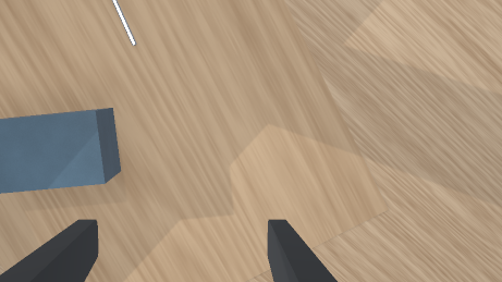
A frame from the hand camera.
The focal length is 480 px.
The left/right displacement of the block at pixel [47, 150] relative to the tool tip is 13 cm left.
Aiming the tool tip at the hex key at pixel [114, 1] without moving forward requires 8 cm left and 12 cm up.
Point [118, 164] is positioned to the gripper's left.
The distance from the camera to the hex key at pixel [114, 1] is 42 cm.
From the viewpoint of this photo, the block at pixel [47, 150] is 39 cm away.
